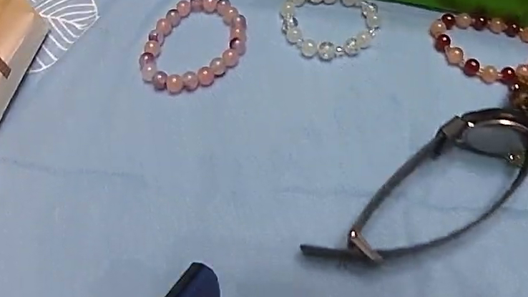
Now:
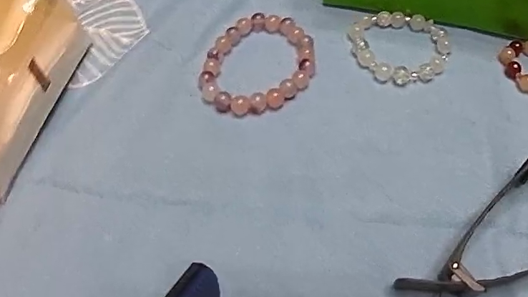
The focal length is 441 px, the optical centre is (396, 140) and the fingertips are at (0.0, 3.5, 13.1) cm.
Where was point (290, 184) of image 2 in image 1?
[216, 157]
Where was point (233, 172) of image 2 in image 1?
[166, 146]
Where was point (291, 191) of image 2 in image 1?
[216, 164]
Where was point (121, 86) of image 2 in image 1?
[73, 70]
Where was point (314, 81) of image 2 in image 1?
[244, 58]
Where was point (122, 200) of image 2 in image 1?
[73, 177]
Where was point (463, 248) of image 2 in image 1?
[366, 218]
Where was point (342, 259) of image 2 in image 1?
[257, 227]
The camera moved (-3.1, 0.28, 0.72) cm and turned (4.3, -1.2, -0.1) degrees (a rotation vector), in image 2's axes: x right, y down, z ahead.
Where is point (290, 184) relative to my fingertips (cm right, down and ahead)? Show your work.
In image 1: (216, 157)
Lens distortion: too large to triangulate
Estimated depth ≈ 16.6 cm
Right of the camera = (x - centre x) * depth / focal length = (290 - 396) * 16.6 / 441 = -4.0 cm
Down from the camera = (y - centre y) * depth / focal length = (184 - 140) * 16.6 / 441 = 1.7 cm
Offset = (right, down, depth) - fingertips = (-4.0, 1.7, 16.6) - (0.0, 3.5, 13.1) = (-4.0, -1.8, 3.5) cm
Would the fingertips close on that exact spot? no
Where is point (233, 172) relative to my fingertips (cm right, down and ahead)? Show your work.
In image 1: (166, 146)
Lens distortion: too large to triangulate
Estimated depth ≈ 16.4 cm
Right of the camera ≈ -6.4 cm
Down from the camera ≈ 1.2 cm
Offset = (right, down, depth) - fingertips = (-6.4, 1.2, 16.4) - (0.0, 3.5, 13.1) = (-6.4, -2.3, 3.3) cm
Would the fingertips close on that exact spot? no
